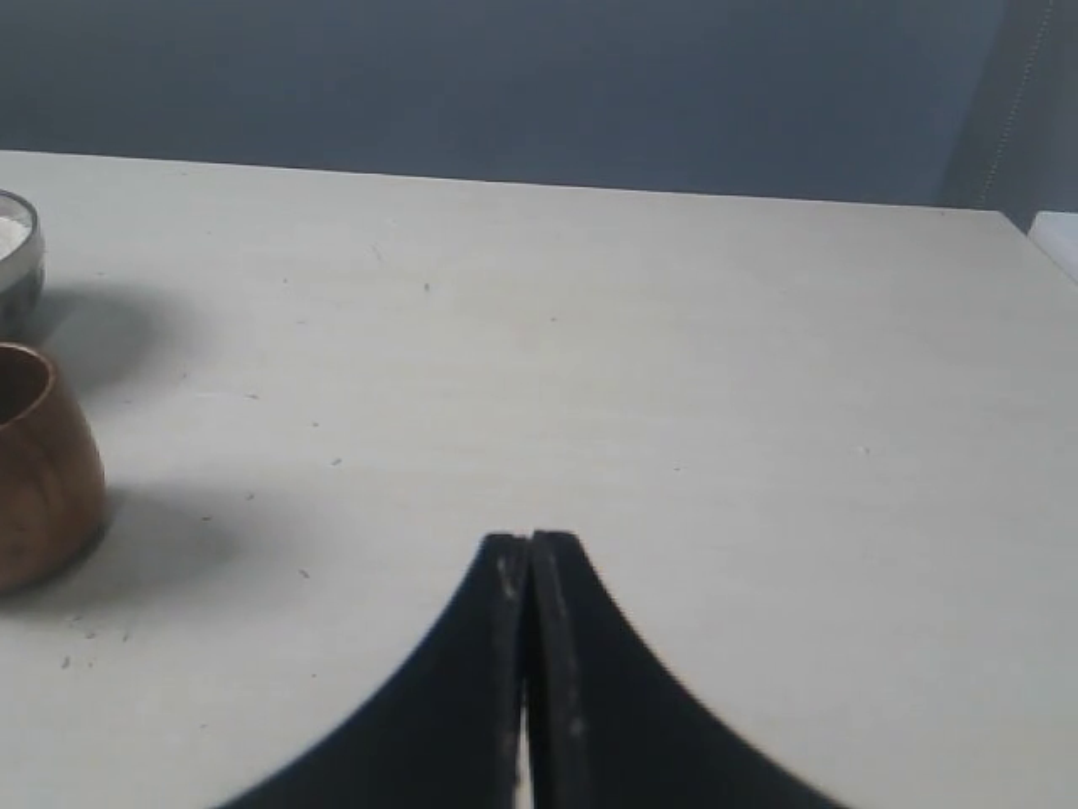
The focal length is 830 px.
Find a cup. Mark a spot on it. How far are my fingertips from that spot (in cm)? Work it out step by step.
Where the fingertips would meet: pixel (533, 591), depth ~ 12.0 cm
Cup: pixel (51, 462), depth ~ 30.2 cm
Ahead = object depth - fingertip depth = 30.2 - 12.0 = 18.2 cm
Right of the fingertips ~ -17.4 cm
Down from the fingertips ~ 0.1 cm
Straight-line distance = sqrt(ahead**2 + right**2 + down**2) = sqrt(18.2**2 + (-17.4)**2 + 0.1**2) = 25.2 cm
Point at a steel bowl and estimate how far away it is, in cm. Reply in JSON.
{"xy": [31, 278], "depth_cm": 42.8}
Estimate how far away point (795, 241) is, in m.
0.61
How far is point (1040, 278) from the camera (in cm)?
58.4
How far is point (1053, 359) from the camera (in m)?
0.50
